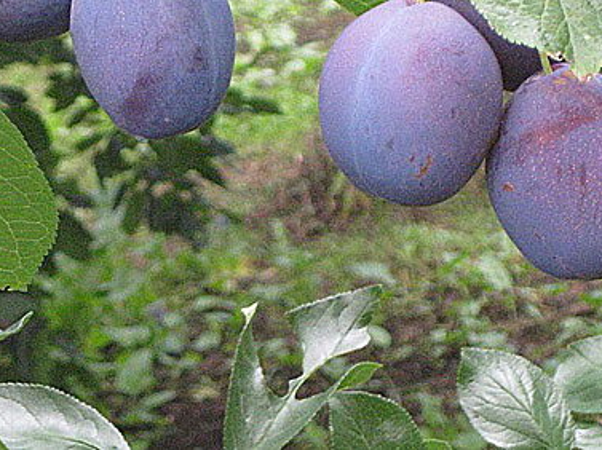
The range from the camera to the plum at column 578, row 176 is 384 mm.
